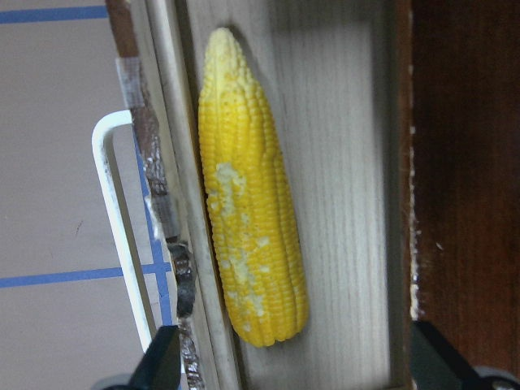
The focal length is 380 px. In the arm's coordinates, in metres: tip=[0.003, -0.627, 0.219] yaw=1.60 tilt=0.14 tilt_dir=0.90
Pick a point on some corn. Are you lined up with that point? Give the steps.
Corn: pixel (249, 202)
Going straight down, the gripper lands at: (274, 279)
Gap right in the image ≈ -0.013 m
Gap up in the image ≈ 0.044 m
Image right, in the arm's axes = (cos(yaw), sin(yaw)) = (cos(1.60), sin(1.60)) = (-0.029, 1.000)
Image up, in the arm's axes = (-sin(yaw), cos(yaw)) = (-1.000, -0.029)
Move = gap right * image right + gap up * image up = -0.013 * (-0.029, 1.000) + 0.044 * (-1.000, -0.029) = (-0.044, -0.014) m
Goal = tip + move = (0.003, -0.627) + (-0.044, -0.014) = (-0.041, -0.641) m
Distance to move = sqrt((-0.044)^2 + (-0.014)^2) = 0.046 m
Lined up (within 0.02 m)? 0.046 >= 0.02, so no
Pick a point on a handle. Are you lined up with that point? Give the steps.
Handle: pixel (103, 153)
Going straight down, the gripper lands at: (274, 279)
Gap right in the image ≈ -0.090 m
Gap up in the image ≈ 0.072 m
Image right, in the arm's axes = (cos(yaw), sin(yaw)) = (cos(1.60), sin(1.60)) = (-0.029, 1.000)
Image up, in the arm's axes = (-sin(yaw), cos(yaw)) = (-1.000, -0.029)
Move = gap right * image right + gap up * image up = -0.090 * (-0.029, 1.000) + 0.072 * (-1.000, -0.029) = (-0.069, -0.092) m
Goal = tip + move = (0.003, -0.627) + (-0.069, -0.092) = (-0.066, -0.719) m
Distance to move = sqrt((-0.069)^2 + (-0.092)^2) = 0.115 m
Lined up (within 0.02 m)? 0.115 >= 0.02, so no
